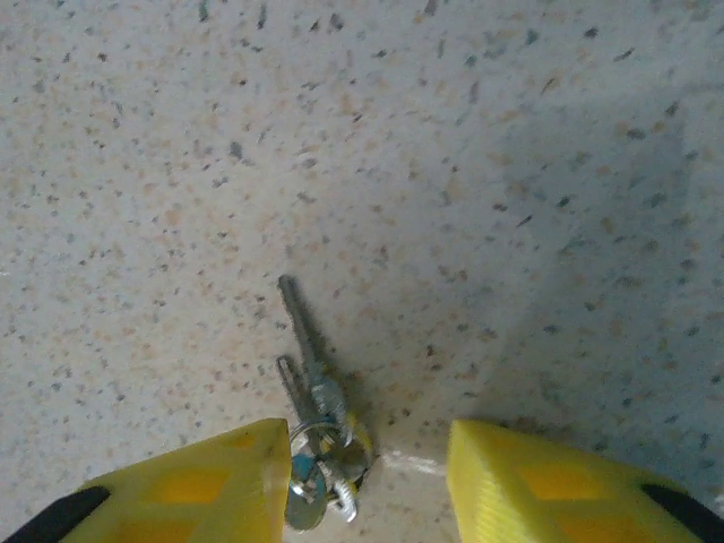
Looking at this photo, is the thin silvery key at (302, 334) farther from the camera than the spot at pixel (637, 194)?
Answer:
yep
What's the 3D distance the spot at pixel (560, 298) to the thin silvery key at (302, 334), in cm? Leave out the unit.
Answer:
5.5
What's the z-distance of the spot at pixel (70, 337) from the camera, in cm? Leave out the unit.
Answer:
14.0
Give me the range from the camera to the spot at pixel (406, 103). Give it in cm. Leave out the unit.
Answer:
8.4
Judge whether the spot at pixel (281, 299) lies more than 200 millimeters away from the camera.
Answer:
nope
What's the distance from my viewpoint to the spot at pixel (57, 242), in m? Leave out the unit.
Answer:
0.134
